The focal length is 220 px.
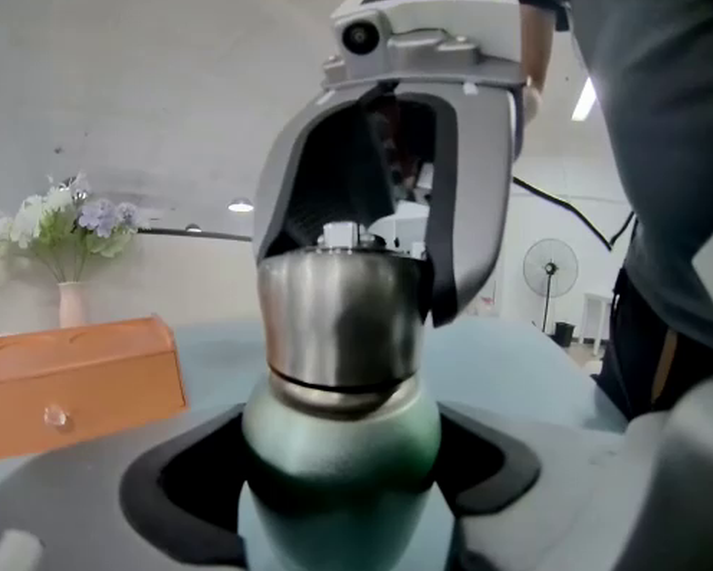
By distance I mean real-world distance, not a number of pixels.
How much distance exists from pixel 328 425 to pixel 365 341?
0.104 feet

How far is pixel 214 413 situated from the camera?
0.236 feet

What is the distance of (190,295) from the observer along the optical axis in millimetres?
488

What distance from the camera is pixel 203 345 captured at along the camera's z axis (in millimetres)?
349

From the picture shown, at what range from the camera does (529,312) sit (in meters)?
2.89

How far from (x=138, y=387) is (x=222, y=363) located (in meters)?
0.16

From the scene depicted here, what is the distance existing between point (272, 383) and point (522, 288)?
3.79m

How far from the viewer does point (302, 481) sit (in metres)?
0.06

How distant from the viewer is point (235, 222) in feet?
16.16

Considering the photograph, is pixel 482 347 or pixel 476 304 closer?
pixel 482 347

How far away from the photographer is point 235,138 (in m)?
2.93

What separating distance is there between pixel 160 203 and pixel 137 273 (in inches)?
232.72

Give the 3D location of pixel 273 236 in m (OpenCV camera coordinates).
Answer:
(-0.031, -0.019, 0.079)

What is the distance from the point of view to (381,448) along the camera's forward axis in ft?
0.20

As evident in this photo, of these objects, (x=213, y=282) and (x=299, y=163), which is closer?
(x=299, y=163)

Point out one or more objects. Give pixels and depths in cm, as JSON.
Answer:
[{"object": "cup", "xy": [342, 432], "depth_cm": 6.3}]

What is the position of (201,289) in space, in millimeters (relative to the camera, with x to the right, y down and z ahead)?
(-433, 7, 519)

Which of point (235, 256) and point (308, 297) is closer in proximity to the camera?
point (308, 297)
